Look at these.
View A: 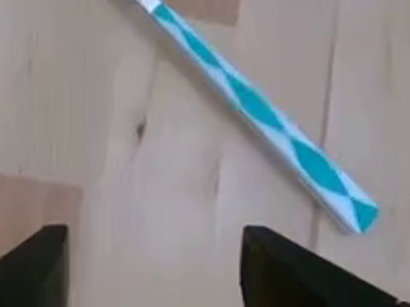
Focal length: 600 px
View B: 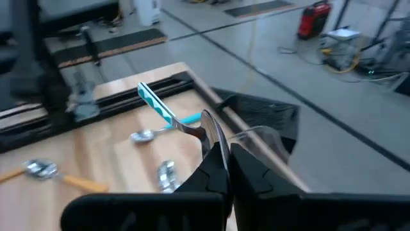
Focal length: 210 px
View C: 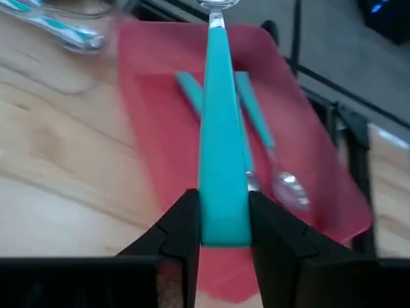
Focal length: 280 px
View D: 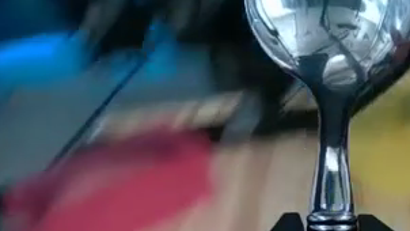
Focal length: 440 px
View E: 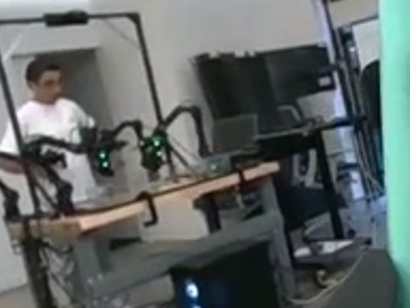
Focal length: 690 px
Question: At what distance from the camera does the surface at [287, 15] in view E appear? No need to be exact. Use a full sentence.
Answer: The camera is separated from the surface at [287, 15] in view E by 5653 mm.

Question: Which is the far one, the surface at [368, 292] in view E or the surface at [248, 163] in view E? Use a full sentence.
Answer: Of the pair the surface at [368, 292] in view E and the surface at [248, 163] in view E, the one farther out is the surface at [248, 163] in view E.

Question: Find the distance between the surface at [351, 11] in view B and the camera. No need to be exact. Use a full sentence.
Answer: The camera's distance to the surface at [351, 11] in view B comes out to 3338 mm.

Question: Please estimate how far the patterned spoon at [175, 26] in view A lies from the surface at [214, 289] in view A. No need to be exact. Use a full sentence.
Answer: Between the patterned spoon at [175, 26] in view A and the surface at [214, 289] in view A, the distance is 101 mm.

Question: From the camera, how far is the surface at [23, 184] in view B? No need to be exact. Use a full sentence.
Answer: The camera is separated from the surface at [23, 184] in view B by 427 mm.

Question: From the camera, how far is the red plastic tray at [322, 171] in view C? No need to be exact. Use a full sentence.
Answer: The estimated depth of the red plastic tray at [322, 171] in view C from the camera is 316 mm.

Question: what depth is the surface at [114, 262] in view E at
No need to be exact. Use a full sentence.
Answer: Looking through the camera, the surface at [114, 262] in view E is about 3754 mm away.

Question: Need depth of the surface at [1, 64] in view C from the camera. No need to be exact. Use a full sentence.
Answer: The distance from the camera to the surface at [1, 64] in view C is 259 mm.

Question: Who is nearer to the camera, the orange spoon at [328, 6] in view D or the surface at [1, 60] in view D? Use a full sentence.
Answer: Of the orange spoon at [328, 6] in view D and the surface at [1, 60] in view D, the lower depth value goes to the orange spoon at [328, 6] in view D.

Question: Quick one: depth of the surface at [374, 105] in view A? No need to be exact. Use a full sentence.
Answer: The camera is separated from the surface at [374, 105] in view A by 263 mm.

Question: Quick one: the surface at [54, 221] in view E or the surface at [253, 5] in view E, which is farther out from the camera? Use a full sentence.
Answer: When the surface at [253, 5] in view E and the surface at [54, 221] in view E are compared by camera distance, the farther is the surface at [253, 5] in view E.

